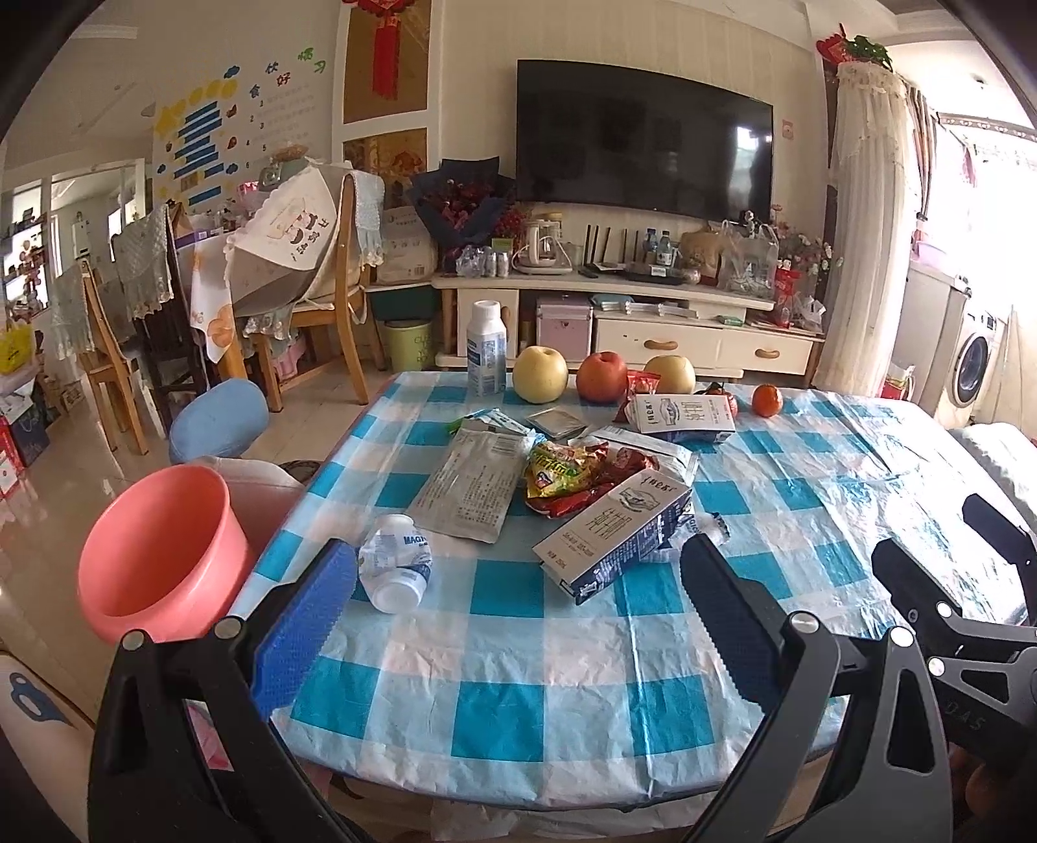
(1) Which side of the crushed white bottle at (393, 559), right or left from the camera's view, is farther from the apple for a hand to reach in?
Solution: Left.
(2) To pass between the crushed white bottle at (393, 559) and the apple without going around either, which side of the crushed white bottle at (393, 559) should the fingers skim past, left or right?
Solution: Right.
